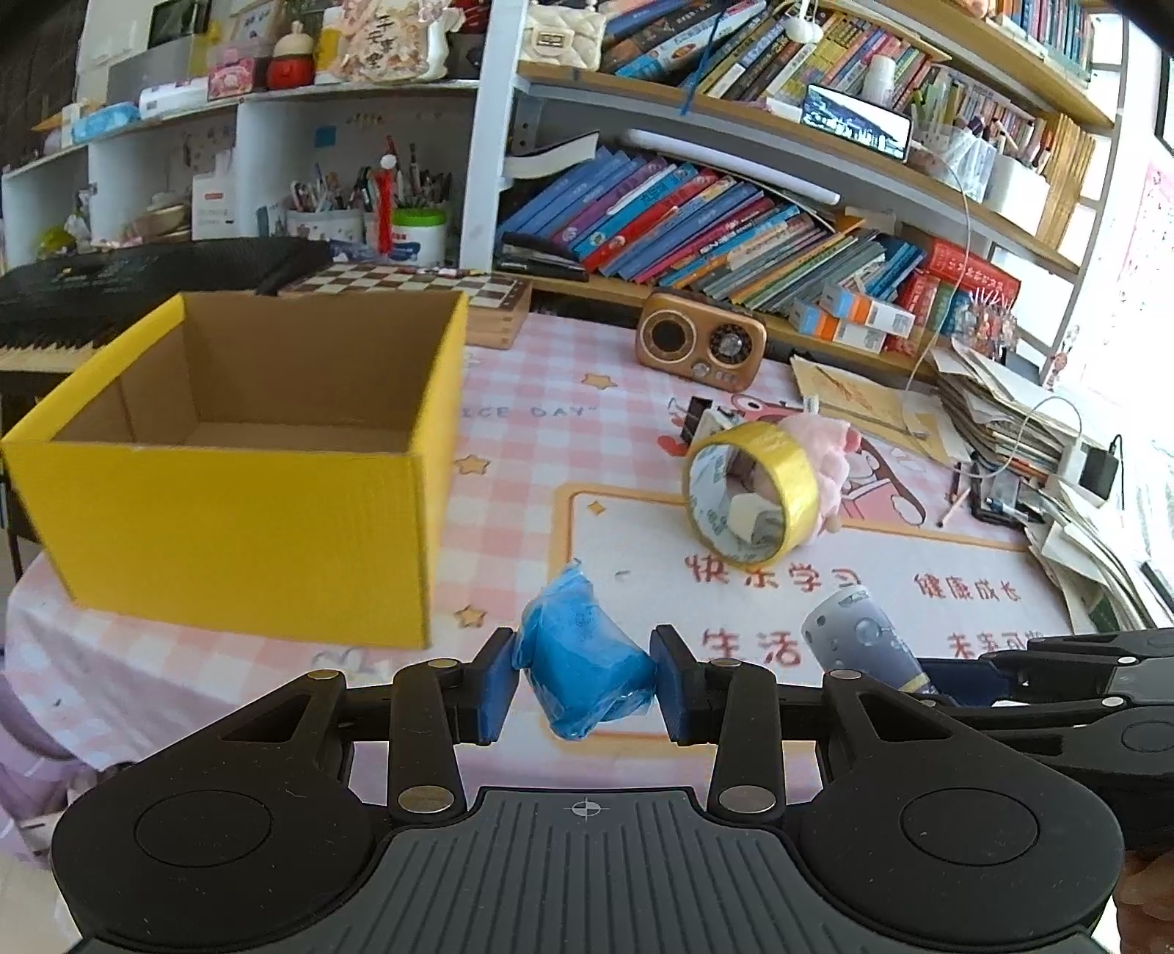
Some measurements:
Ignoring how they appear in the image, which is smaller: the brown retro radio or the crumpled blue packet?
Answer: crumpled blue packet
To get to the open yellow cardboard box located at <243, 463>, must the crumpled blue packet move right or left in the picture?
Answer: left
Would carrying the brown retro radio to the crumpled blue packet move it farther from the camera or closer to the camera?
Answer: closer
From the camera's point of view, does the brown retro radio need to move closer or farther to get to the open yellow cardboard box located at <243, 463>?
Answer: closer
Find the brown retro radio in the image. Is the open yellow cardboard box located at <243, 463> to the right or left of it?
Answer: left
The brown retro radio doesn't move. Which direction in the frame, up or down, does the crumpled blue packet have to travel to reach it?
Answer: up
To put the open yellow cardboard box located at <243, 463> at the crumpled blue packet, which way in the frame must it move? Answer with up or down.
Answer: down
